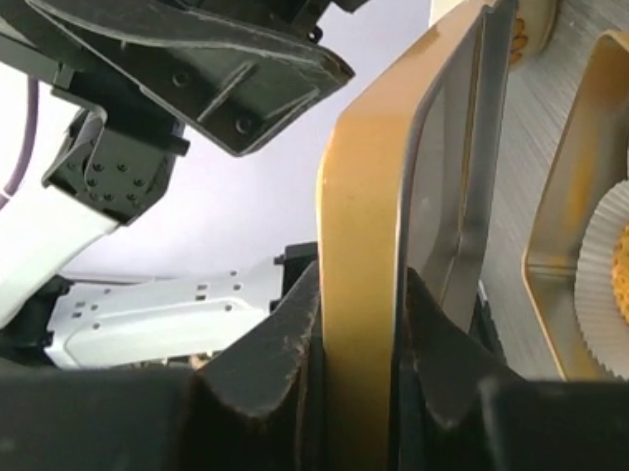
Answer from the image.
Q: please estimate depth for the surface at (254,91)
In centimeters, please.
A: Depth: 24.2 cm.
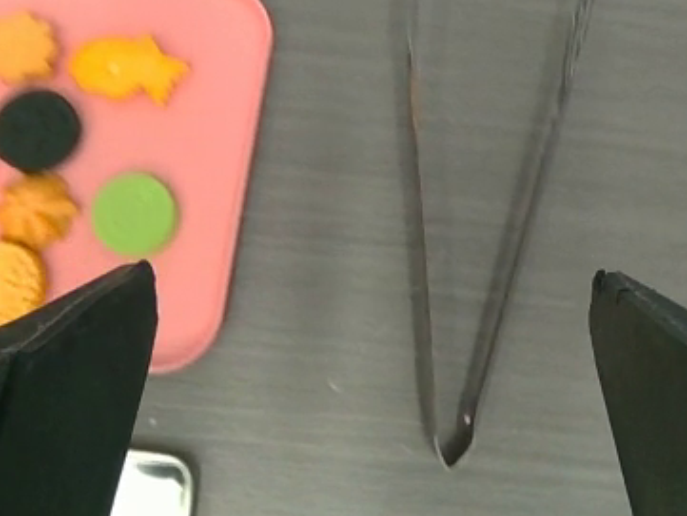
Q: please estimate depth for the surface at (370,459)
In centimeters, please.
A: Depth: 39.8 cm.
